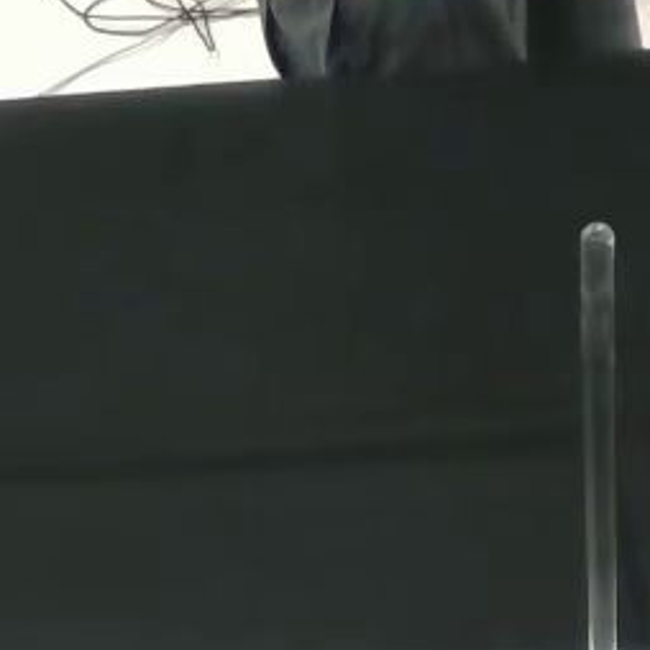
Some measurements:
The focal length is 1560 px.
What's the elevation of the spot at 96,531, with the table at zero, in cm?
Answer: About 0.0 cm.
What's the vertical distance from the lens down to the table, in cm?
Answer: About 46.2 cm.
